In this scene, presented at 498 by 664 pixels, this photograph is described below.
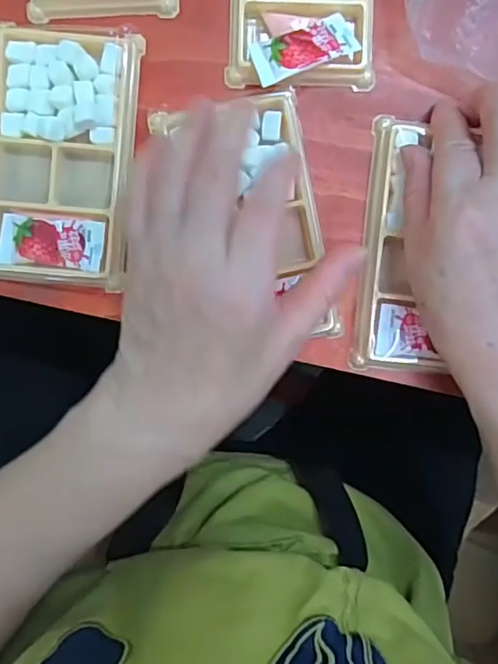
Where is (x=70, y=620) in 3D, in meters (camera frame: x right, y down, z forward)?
(-0.085, 0.135, 0.282)

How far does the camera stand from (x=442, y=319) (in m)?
0.269

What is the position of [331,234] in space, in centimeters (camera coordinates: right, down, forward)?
(4.6, -5.5, 31.2)

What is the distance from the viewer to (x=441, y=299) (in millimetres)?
266

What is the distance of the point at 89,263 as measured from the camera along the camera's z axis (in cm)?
30.2

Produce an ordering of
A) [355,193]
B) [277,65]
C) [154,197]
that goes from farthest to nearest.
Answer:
1. [355,193]
2. [277,65]
3. [154,197]

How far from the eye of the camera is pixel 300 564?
0.306 m

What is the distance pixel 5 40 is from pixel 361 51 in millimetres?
189

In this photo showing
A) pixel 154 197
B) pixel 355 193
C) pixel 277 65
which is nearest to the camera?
pixel 154 197

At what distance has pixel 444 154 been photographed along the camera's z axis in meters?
0.271

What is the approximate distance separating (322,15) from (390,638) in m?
0.321

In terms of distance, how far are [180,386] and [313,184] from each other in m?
0.136

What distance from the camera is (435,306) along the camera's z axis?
27.0 cm

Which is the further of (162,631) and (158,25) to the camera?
(158,25)

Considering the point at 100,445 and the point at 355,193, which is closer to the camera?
the point at 100,445

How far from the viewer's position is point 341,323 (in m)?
0.315

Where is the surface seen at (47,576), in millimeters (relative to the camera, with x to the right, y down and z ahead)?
(-92, 111, 271)

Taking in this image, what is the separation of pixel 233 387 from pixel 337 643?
12.6 cm

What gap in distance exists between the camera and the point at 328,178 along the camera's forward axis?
1.014ft

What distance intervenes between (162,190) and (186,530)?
204 mm

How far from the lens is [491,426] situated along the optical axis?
10.76 inches

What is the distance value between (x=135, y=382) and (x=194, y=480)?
0.138m
